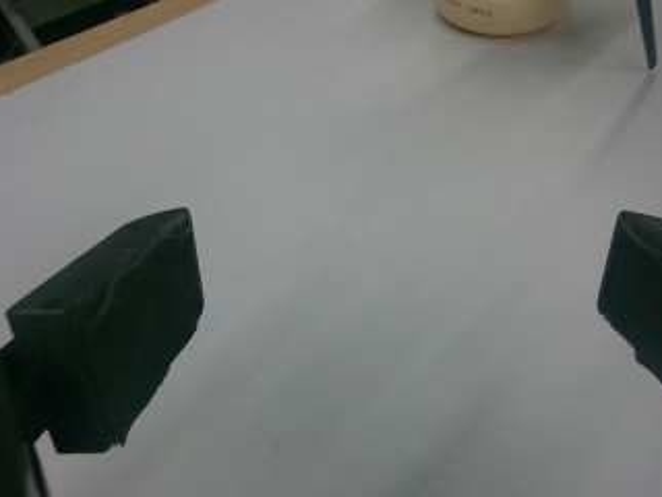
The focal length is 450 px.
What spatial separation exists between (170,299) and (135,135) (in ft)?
0.791

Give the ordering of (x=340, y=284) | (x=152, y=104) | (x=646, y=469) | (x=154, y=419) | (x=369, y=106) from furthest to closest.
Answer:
(x=152, y=104), (x=369, y=106), (x=340, y=284), (x=154, y=419), (x=646, y=469)

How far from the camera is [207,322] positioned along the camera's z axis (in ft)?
0.643

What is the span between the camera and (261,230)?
226 millimetres

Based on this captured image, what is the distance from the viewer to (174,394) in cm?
17.7

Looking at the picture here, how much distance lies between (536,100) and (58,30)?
6.113 feet

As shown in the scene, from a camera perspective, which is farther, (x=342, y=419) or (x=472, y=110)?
(x=472, y=110)

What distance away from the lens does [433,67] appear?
302 millimetres

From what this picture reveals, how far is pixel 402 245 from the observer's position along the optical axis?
20.9cm

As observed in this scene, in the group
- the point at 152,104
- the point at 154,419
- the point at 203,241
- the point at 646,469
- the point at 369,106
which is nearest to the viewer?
the point at 646,469

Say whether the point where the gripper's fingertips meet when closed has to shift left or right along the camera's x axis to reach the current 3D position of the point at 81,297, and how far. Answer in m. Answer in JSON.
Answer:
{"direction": "left", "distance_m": 0.048}

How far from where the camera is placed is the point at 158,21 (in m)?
0.434

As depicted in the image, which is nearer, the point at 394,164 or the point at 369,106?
the point at 394,164

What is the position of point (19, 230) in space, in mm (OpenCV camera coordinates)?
(-160, -9, 246)

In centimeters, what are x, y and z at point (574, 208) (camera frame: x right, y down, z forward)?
(11.9, -2.0, 21.0)

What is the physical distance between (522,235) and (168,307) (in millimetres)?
171

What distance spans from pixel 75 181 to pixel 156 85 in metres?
0.098

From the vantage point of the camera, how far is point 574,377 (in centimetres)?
15.9

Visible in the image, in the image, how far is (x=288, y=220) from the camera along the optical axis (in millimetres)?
228

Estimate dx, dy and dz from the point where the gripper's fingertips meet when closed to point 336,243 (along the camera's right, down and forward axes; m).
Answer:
(-0.011, 0.002, 0.108)

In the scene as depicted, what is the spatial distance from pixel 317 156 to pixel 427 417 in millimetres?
155

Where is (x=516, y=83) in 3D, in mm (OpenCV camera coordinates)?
(120, -107, 280)

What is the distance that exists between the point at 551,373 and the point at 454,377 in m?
0.036

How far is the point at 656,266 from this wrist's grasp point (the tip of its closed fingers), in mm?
55

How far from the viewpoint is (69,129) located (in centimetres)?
30.2

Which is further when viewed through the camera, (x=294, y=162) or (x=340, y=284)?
(x=294, y=162)

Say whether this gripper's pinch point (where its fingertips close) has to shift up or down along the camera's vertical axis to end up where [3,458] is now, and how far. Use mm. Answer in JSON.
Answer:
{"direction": "down", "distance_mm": 28}
